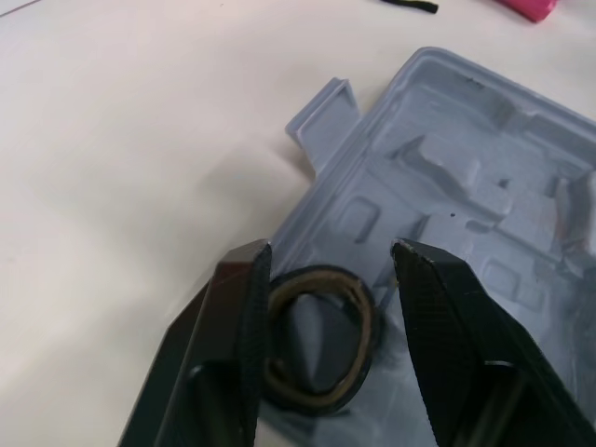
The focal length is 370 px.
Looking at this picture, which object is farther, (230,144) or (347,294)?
(230,144)

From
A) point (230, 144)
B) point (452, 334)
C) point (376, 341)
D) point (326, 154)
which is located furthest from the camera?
point (230, 144)

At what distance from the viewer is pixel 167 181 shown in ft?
0.516

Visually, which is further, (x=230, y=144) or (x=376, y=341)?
(x=230, y=144)

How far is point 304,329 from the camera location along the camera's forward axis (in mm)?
118

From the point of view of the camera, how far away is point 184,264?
0.453 ft

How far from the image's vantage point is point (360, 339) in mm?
117

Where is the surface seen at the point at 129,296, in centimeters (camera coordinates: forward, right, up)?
(13.0, -6.0, -2.6)

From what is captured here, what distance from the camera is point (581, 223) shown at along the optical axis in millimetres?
155

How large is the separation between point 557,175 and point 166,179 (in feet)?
0.620

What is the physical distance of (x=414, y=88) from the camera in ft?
0.645

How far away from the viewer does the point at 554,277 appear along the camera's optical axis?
5.75 inches

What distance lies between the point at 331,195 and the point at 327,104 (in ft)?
0.116

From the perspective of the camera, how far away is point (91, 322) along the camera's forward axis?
0.123 m

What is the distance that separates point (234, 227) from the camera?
0.148 meters

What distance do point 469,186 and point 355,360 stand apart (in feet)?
0.297

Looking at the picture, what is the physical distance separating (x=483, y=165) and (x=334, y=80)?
0.292 ft

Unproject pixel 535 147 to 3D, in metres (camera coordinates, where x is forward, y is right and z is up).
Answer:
(0.191, 0.126, 0.040)

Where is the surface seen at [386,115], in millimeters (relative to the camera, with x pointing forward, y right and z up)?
(180, 43, 53)

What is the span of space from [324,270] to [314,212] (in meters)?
0.025

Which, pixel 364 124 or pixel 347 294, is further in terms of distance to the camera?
pixel 364 124

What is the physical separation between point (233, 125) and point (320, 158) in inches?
2.31

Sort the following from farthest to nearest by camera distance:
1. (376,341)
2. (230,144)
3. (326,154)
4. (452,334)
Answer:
(230,144) > (326,154) > (376,341) > (452,334)
